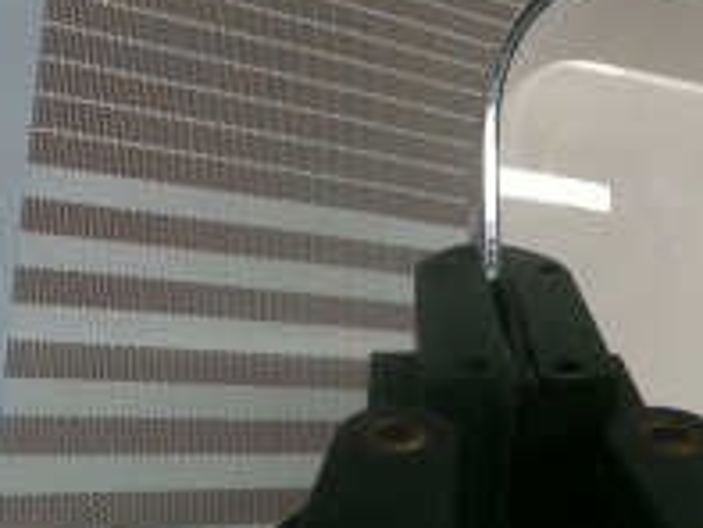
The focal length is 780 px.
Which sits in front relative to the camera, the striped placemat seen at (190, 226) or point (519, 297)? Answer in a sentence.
Point (519, 297) is closer to the camera.

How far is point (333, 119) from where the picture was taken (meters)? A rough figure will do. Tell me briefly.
Looks like 0.30 metres.

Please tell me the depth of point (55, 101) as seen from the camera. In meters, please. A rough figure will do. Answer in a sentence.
I'd estimate 0.26 metres.

